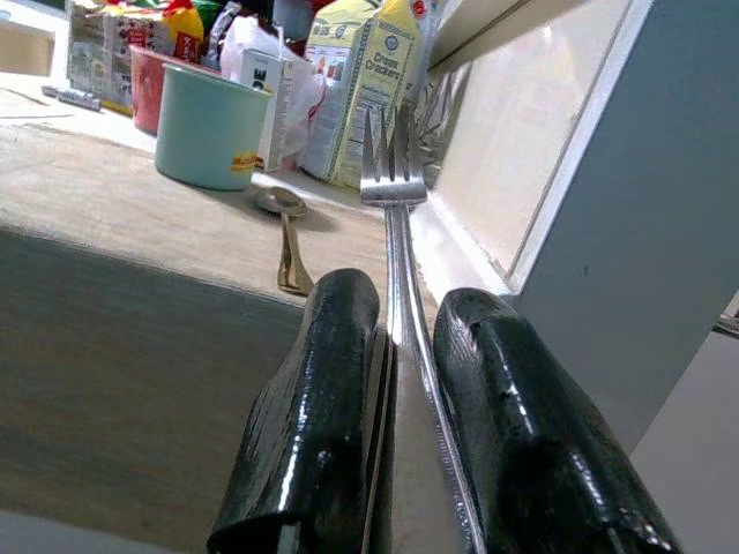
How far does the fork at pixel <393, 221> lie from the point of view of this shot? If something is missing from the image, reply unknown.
0.157 m
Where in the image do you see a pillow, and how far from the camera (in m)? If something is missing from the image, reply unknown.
unknown
